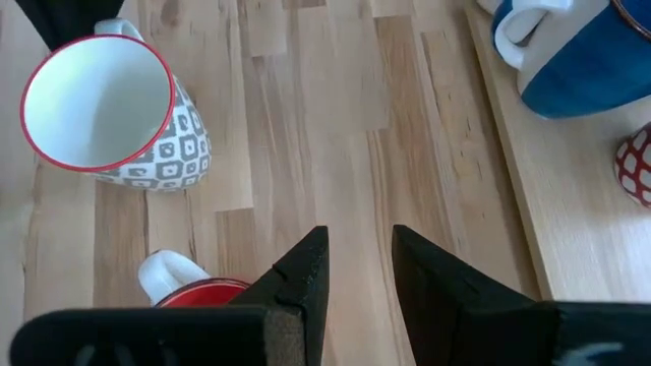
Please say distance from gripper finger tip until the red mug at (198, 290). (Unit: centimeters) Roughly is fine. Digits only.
10
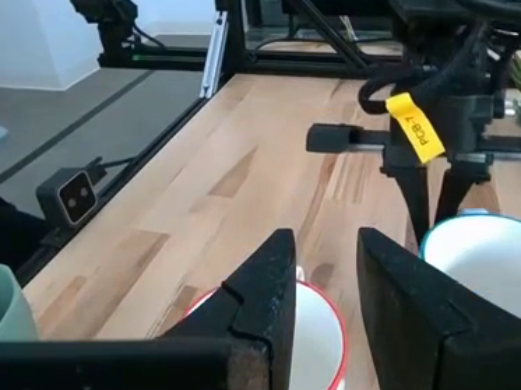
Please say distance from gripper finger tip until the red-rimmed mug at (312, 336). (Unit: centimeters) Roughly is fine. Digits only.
13
